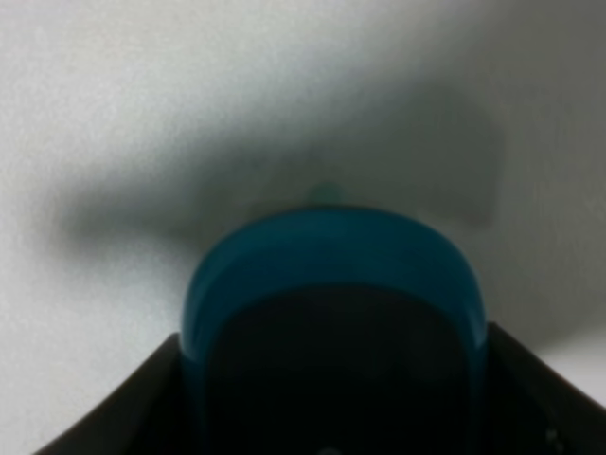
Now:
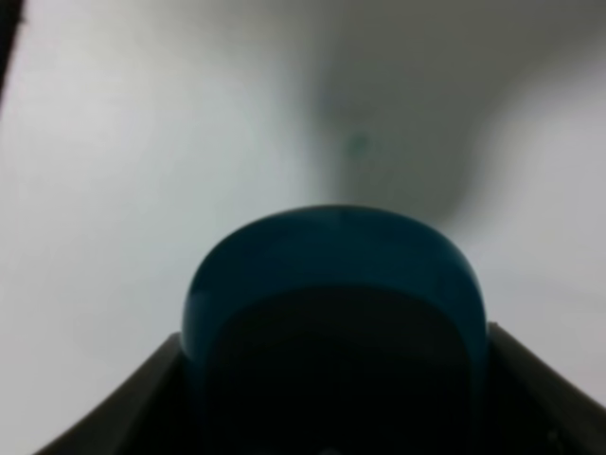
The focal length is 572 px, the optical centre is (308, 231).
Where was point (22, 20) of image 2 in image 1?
out of view
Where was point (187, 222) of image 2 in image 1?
[77, 334]
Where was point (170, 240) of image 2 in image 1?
[57, 363]
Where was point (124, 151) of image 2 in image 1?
out of view
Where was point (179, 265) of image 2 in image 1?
[78, 400]
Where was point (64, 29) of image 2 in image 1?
out of view
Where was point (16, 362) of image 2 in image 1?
out of view
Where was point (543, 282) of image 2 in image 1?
out of view
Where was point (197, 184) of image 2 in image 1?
[79, 275]
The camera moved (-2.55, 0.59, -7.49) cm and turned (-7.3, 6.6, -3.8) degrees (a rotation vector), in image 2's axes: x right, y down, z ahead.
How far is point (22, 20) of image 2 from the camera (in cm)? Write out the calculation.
In image 1: out of view, so can't triangulate
Estimated depth ≈ 15.9 cm
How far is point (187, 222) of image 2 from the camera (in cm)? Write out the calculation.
In image 1: (77, 334)
Lens distortion: small
Without the rotation = (77, 334) rotated by (7.3, -6.6, 3.8) degrees = (-4, 245)
Parallax in x = -4 - 187 = -191 px
Pixels from centre = -4 - 308 = -312 px
Depth = (focal length × move right - pixels from centre × move ahead) / parallax = (572 × (-2.55) - (-312) × (-7.49)) / (-191) = (-1458.6 - 2336.88) / (-191) = -3795.48 / (-191) = 19.9 cm
